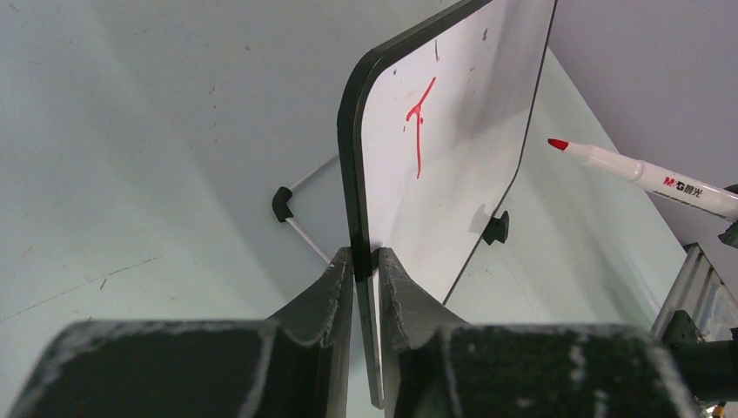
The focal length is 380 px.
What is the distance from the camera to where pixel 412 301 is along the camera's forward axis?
0.09 meters

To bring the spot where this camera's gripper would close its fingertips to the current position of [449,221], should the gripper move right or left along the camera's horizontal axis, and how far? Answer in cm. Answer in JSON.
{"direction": "right", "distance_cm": 4.8}

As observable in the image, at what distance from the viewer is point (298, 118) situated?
12.33 inches

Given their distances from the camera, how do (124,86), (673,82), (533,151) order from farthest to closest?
1. (673,82)
2. (533,151)
3. (124,86)

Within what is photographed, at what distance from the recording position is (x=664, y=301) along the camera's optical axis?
1.706 ft

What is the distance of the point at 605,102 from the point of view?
2.216 ft

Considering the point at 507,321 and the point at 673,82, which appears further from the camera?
the point at 673,82

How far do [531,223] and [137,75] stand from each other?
39.9 centimetres

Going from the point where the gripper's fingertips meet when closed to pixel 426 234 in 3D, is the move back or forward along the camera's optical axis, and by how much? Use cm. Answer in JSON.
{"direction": "forward", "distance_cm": 4.3}

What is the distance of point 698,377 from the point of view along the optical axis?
1.362ft

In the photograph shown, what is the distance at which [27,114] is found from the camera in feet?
0.70

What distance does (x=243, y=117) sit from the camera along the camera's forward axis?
286 millimetres

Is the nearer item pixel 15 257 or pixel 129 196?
pixel 15 257

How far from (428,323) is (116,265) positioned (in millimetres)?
202

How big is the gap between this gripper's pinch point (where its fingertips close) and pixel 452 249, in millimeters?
119

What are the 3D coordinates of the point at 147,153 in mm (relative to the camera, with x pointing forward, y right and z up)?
(239, -144, 36)

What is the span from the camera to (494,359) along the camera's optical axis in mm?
33

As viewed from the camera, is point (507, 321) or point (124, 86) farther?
point (507, 321)

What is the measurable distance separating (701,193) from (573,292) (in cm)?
31.4

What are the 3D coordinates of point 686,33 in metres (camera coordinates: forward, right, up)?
(0.572, 0.485, 0.271)

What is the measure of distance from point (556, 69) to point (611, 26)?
0.354ft

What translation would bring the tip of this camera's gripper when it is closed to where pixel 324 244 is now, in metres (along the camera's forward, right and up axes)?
(0.130, -0.034, -0.007)

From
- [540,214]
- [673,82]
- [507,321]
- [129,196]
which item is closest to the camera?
[129,196]

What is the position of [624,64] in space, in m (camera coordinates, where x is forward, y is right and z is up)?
(0.638, 0.435, 0.249)

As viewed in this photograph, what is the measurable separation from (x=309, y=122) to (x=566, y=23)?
606mm

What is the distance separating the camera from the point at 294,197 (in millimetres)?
282

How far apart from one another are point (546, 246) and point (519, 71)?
0.23 metres
